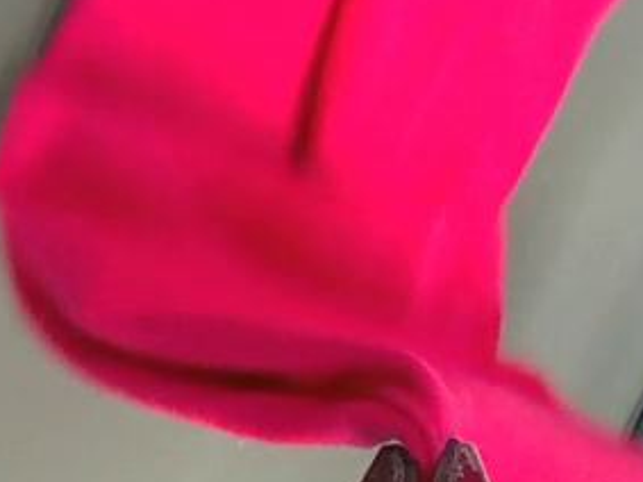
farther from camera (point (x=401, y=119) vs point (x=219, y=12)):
point (x=401, y=119)
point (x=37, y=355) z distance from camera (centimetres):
28.0
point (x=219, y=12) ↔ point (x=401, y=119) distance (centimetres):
8.0
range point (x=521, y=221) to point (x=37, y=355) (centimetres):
22.7
